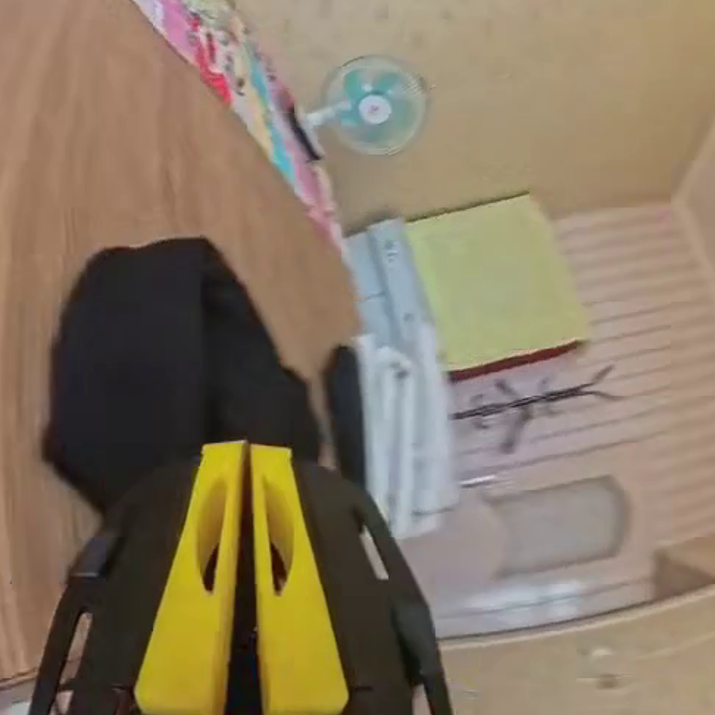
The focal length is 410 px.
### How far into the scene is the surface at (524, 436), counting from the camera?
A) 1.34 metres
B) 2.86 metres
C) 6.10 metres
B) 2.86 metres

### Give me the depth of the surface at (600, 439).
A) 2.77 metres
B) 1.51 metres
A) 2.77 metres

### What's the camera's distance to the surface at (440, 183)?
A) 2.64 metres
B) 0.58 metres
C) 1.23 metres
A) 2.64 metres

